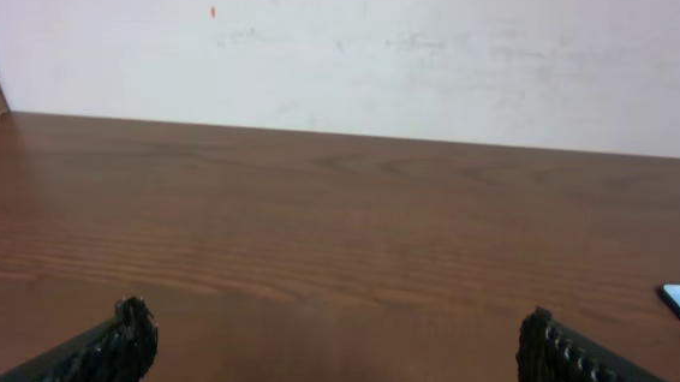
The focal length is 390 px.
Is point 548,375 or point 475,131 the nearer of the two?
point 548,375

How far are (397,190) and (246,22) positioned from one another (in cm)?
31.3

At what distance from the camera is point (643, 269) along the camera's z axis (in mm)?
378

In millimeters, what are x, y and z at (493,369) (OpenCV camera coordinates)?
(108, 126, 273)

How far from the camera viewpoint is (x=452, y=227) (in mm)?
420

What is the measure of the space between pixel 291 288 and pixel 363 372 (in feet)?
0.31

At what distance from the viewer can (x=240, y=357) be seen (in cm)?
26.9

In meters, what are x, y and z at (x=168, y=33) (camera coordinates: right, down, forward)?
(-0.244, -0.224, 0.553)

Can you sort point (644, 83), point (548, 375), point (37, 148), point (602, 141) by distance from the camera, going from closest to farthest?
point (548, 375), point (37, 148), point (644, 83), point (602, 141)

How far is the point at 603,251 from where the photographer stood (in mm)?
399

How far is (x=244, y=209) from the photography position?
0.42 m

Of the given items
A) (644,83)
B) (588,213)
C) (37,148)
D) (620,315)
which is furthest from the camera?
(644,83)

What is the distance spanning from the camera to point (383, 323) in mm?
303

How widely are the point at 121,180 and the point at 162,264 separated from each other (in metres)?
0.17

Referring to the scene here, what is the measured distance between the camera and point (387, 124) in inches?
23.93

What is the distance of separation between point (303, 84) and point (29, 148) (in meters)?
0.38

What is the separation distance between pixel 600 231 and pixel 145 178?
0.53m

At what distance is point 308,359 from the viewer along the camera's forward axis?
0.27 meters

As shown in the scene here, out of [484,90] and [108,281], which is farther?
[484,90]

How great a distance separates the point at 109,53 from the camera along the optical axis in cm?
56.9

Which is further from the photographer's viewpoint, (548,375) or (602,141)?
(602,141)

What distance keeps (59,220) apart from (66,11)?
33.7 cm

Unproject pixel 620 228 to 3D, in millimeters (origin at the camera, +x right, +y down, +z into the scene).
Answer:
(316, 43, 438)
